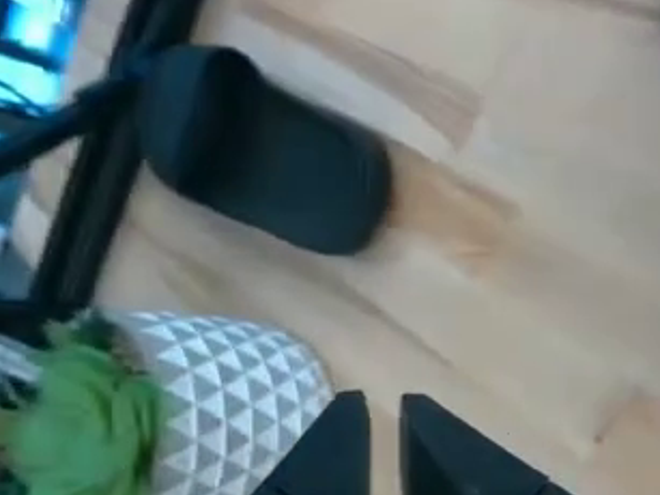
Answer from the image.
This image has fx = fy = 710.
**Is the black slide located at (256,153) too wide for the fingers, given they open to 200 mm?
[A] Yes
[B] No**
B

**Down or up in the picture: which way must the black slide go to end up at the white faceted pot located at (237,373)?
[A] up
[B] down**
B

